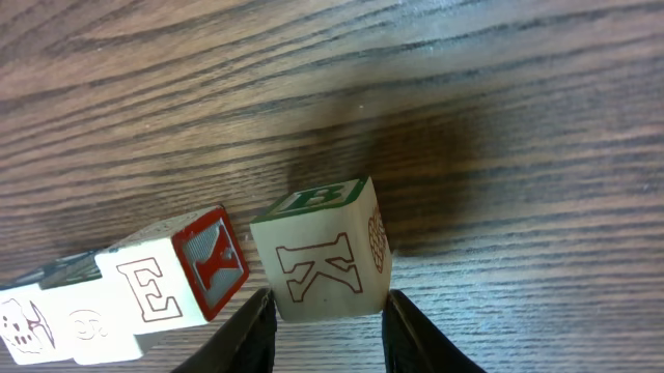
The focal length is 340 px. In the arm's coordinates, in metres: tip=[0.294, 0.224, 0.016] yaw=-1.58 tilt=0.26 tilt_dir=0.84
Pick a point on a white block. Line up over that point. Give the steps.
White block: pixel (319, 232)
Where the gripper would land: (328, 308)
Offset right in the image ≈ -0.001 m
Offset up in the image ≈ 0.025 m
Image right, in the arm's axes = (cos(yaw), sin(yaw)) = (cos(-1.58), sin(-1.58)) = (-0.009, -1.000)
Image up, in the arm's axes = (-sin(yaw), cos(yaw)) = (1.000, -0.009)
Move = offset right * image right + offset up * image up = -0.001 * (-0.009, -1.000) + 0.025 * (1.000, -0.009) = (0.025, 0.001) m
New position = tip + move = (0.294, 0.224) + (0.025, 0.001) = (0.319, 0.225) m
Length of the move = sqrt(0.025^2 + 0.001^2) = 0.025 m
Lined up before moving (within 0.02 m)? 0.025 >= 0.02, so no
